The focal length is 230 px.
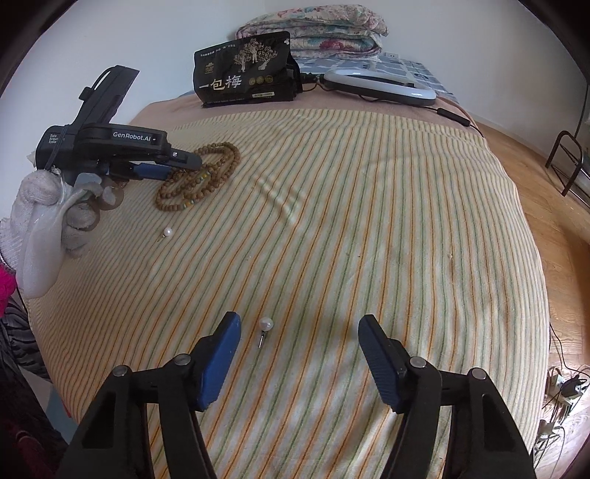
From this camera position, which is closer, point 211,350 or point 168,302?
point 211,350

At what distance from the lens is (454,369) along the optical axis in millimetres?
102

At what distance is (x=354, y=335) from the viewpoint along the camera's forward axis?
12.6 centimetres

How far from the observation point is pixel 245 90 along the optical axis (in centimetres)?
35.7

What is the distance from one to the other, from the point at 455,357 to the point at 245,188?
223mm

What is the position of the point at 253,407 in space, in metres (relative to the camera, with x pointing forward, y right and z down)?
(0.109, -0.025, 0.088)

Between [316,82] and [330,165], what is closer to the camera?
[330,165]

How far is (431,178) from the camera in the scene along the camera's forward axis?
193 millimetres

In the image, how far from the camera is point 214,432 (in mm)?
101

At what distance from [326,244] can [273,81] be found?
0.363 metres

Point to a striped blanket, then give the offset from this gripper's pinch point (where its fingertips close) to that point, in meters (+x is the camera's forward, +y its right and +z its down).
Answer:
(368, 228), offset (0.041, 0.055, -0.058)

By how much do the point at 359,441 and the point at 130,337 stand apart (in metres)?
0.180

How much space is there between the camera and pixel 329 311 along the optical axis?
137mm

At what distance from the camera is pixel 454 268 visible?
0.470 feet

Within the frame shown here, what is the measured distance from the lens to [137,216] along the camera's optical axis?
0.216m

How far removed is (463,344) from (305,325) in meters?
0.106

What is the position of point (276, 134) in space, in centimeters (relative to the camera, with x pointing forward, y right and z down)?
(26.4, -2.6, -15.8)

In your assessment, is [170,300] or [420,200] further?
[420,200]

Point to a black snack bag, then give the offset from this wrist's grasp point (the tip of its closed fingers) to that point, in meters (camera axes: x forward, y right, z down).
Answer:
(245, 70), offset (0.202, -0.105, -0.408)
